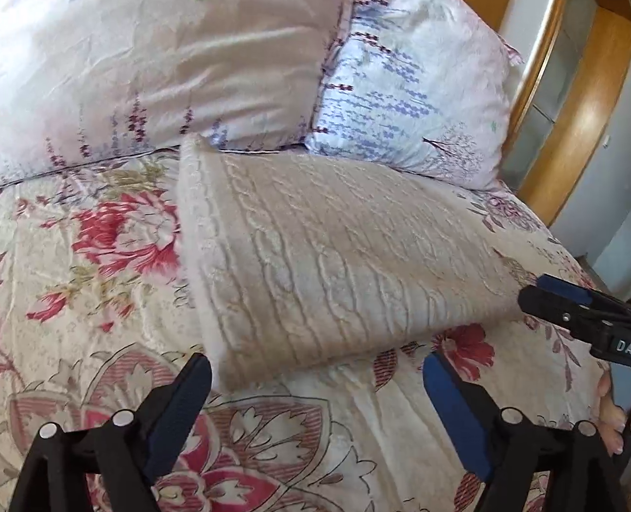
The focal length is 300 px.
Q: Relative to the camera, is pixel column 357, row 342 nearer than pixel column 538, row 167?
A: yes
Q: Relative to the camera, is pixel column 352, row 203 nearer than pixel column 483, row 221?
A: yes
Q: Relative to the camera, is pixel column 467, row 369 nearer than pixel column 94, row 285?
A: no
Q: distance pixel column 357, row 342 and pixel column 352, row 203
Round it.
A: 0.10 m
Q: Would you say pixel column 293, row 423 lies more than 0.2 m from where the camera is?
A: no
